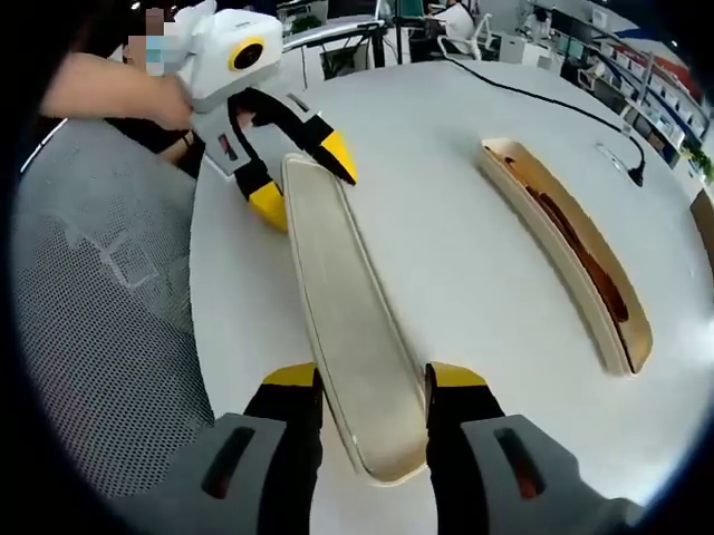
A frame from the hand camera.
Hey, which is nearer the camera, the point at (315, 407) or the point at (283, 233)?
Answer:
The point at (315, 407)
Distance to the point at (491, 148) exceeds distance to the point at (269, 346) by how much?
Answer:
4.4 centimeters
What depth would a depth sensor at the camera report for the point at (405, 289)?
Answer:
14.9 centimeters
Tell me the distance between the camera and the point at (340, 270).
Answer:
14.3 centimeters
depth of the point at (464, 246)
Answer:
15.8 centimeters
